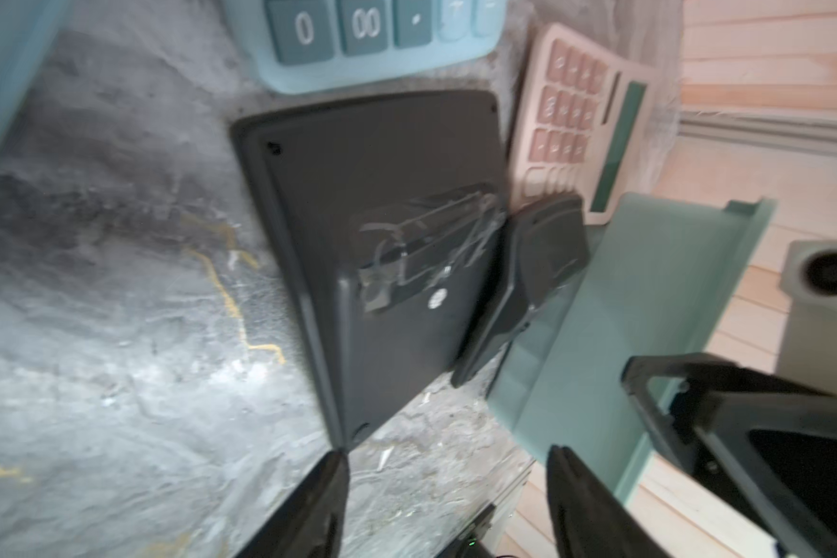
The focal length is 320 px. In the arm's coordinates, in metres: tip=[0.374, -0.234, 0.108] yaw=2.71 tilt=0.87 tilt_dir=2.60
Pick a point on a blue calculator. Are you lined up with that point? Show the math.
Blue calculator: pixel (320, 37)
Where the gripper would land if it went straight down: (326, 352)
Error right in the picture: about 0.021 m
Error up in the picture: about 0.100 m
Picture right, in the arm's axes = (cos(yaw), sin(yaw)) = (cos(2.71), sin(2.71)) = (-0.908, 0.418)
Picture up, in the arm's axes = (-sin(yaw), cos(yaw)) = (-0.418, -0.908)
Move = error right * picture right + error up * picture up = 0.021 * (-0.908, 0.418) + 0.100 * (-0.418, -0.908) = (-0.061, -0.082) m
New position = tip + move = (0.374, -0.234) + (-0.061, -0.082) = (0.313, -0.316) m
Distance to move = sqrt((-0.061)^2 + (-0.082)^2) = 0.102 m
Lined up (within 0.02 m)? 0.102 >= 0.02, so no
